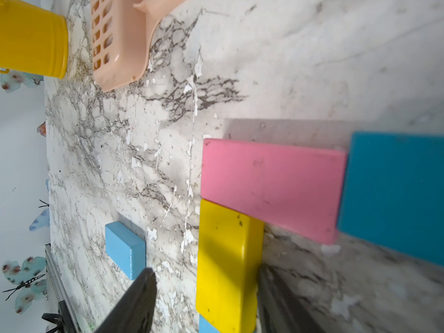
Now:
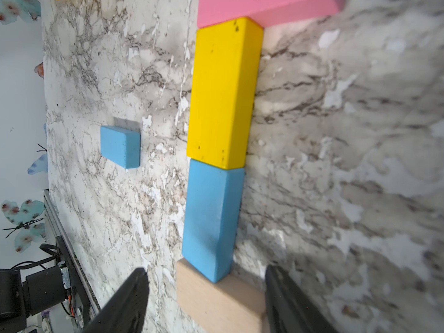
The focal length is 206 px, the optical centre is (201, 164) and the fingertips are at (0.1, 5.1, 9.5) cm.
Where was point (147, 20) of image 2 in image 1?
[149, 141]
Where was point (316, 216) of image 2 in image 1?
out of view
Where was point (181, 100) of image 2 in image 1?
[186, 231]
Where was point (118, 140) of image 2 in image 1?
[124, 250]
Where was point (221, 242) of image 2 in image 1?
out of view
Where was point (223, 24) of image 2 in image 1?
[227, 209]
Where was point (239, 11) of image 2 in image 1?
[242, 208]
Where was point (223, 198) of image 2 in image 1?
out of view
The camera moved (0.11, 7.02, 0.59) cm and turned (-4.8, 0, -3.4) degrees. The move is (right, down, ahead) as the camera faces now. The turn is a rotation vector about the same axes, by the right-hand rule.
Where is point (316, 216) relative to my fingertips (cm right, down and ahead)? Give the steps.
Match in image 1: out of view, so can't triangulate
Depth by eye ≈ 8.4 cm
Right of the camera = (x − centre x) × depth ÷ focal length = (316 − 201) × 8.4 ÷ 206 = 4.7 cm
Down from the camera = (y − centre y) × depth ÷ focal length = (216 − 164) × 8.4 ÷ 206 = 2.1 cm
Offset = (right, down, depth) − fingertips = (4.7, 2.1, 8.4) − (0.1, 5.1, 9.5) = (4.6, -3.0, -1.1) cm
Would closing now pinch that exact spot? no
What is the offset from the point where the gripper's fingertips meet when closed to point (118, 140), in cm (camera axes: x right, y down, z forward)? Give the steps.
Match in image 1: (124, 250)
Lens distortion: small, but non-square pixels can throw off triangulation
Depth by eye ≈ 17.9 cm
Right of the camera ≈ -7.3 cm
Down from the camera ≈ -1.9 cm
Offset = (right, down, depth) − fingertips = (-7.3, -1.9, 17.9) − (0.1, 5.1, 9.5) = (-7.4, -7.0, 8.4) cm
Would closing now pinch that exact spot? no
